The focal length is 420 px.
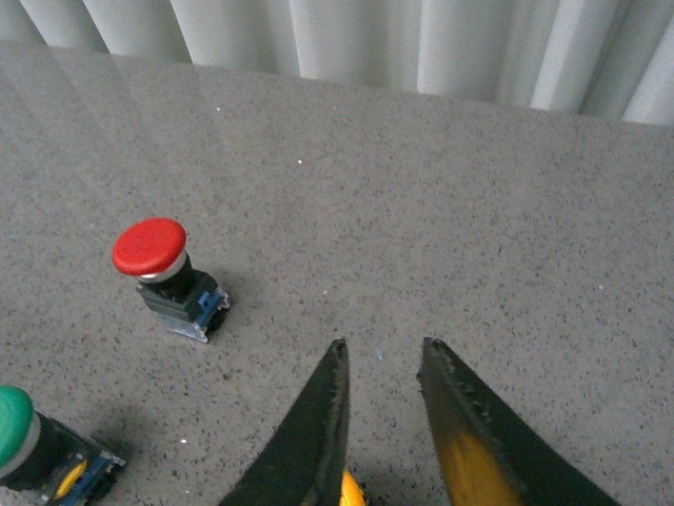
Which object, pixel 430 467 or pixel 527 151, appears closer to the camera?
pixel 430 467

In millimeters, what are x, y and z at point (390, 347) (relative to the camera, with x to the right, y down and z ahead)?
(32, 54, 252)

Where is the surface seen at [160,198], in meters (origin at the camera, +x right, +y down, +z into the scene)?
(-0.156, -0.052, 0.368)

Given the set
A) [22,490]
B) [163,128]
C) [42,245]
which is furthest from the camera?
[163,128]

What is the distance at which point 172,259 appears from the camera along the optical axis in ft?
0.722

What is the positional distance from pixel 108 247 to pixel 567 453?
338 mm

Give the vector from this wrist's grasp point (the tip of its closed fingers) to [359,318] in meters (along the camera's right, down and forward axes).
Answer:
(0.006, 0.016, 0.168)

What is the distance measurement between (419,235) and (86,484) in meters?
0.246

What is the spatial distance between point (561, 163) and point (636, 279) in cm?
12.4

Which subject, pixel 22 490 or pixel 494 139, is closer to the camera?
pixel 22 490

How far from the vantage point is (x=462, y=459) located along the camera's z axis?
75 millimetres

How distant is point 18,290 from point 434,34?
409 millimetres

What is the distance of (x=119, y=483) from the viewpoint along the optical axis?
21.4cm

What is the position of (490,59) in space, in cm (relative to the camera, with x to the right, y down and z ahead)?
(15.3, -19.8, 41.6)

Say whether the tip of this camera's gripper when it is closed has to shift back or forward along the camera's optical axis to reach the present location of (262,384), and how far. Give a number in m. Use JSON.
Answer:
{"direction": "forward", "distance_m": 0.144}

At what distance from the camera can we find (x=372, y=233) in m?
0.316

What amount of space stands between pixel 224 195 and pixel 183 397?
0.597ft

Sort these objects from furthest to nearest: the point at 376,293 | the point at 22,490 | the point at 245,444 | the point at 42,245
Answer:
the point at 42,245 > the point at 376,293 > the point at 245,444 > the point at 22,490

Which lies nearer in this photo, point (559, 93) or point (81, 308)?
point (81, 308)

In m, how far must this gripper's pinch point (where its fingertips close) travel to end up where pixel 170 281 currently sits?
0.159

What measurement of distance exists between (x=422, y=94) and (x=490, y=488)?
43.6 cm

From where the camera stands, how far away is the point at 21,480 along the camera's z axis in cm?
17.4

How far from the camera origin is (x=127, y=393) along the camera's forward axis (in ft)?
0.811

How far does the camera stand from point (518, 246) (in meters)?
0.293

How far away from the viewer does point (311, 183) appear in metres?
0.363

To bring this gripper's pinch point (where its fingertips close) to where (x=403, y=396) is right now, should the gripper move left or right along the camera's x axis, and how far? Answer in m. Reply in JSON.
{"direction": "right", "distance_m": 0.029}

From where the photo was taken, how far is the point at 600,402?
218 millimetres
